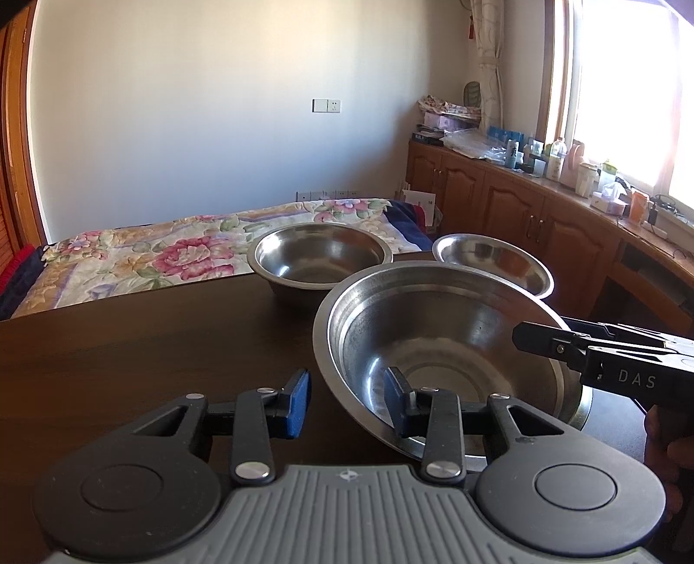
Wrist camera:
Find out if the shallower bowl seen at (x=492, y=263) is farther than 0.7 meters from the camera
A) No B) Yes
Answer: A)
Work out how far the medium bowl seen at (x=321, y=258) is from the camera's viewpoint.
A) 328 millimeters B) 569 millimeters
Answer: A)
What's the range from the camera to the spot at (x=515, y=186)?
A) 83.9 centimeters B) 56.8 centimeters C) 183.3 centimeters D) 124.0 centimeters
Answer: D)
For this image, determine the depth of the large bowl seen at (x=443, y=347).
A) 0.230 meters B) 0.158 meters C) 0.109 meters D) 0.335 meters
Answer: A)
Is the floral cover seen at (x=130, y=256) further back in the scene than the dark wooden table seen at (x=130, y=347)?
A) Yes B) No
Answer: A)
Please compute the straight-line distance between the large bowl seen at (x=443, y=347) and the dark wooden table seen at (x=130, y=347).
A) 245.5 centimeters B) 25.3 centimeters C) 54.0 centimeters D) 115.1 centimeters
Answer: B)
